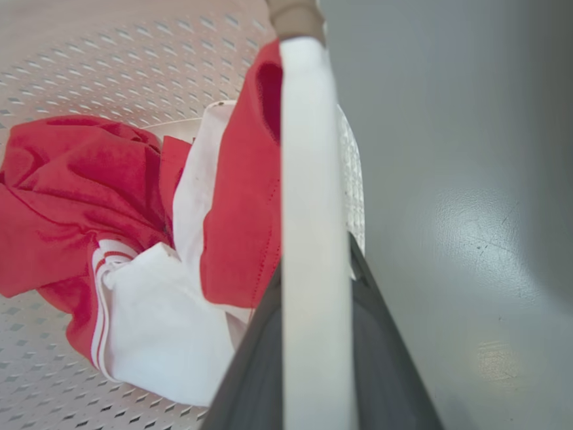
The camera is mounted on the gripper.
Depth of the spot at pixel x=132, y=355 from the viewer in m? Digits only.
0.172

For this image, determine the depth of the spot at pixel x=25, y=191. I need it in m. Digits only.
0.171

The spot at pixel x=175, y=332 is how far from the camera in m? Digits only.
0.167

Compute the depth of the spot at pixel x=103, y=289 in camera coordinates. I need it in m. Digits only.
0.165

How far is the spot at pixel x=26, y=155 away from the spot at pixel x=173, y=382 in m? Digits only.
0.145

